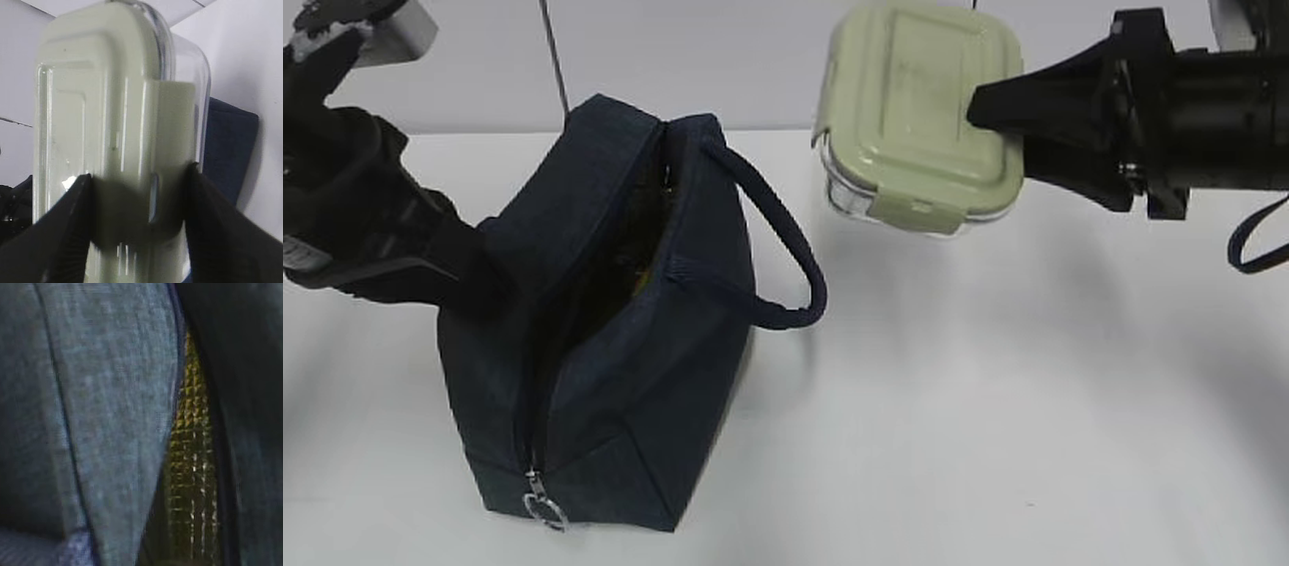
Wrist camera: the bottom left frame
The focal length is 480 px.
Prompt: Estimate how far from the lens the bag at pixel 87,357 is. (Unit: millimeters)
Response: 103

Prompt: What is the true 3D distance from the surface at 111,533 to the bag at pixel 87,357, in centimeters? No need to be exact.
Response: 4

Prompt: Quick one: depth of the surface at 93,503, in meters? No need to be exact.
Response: 0.10

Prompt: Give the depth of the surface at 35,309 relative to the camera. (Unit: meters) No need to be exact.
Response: 0.10

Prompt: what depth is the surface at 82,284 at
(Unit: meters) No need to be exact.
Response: 0.11

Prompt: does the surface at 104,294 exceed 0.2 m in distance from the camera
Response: No.

